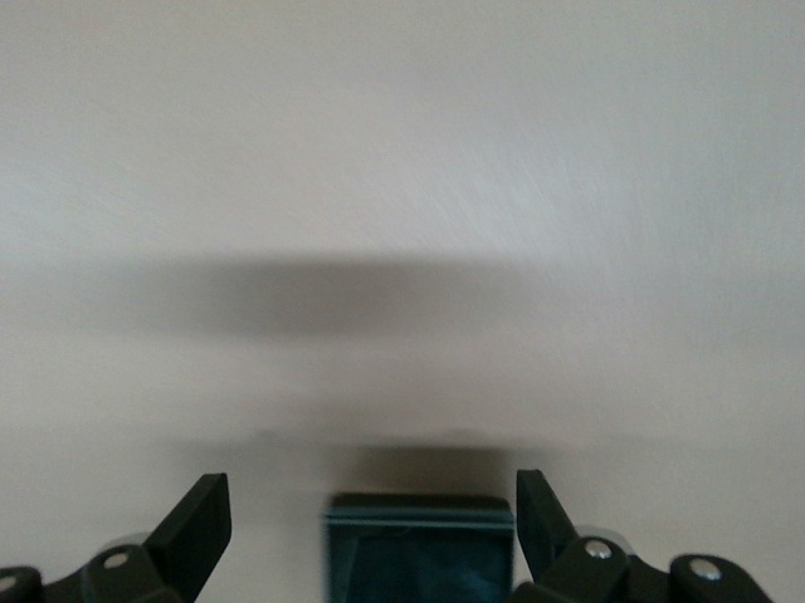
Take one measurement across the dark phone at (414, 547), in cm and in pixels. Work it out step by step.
Actual size ≈ 7.1 cm
Opposite edges: (326, 547), (512, 547)
Apparent size = 512 - 326 = 186 px
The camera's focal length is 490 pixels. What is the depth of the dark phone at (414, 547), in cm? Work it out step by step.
Distance = focal length * actual size / apparent size = 490 * 7.1 / 186 = 18.7 cm
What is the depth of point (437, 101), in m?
0.178
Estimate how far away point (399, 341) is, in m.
0.189
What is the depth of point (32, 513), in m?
0.203
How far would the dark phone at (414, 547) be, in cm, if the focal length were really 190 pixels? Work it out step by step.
Distance = focal length * actual size / apparent size = 190 * 7.1 / 186 = 7.3 cm
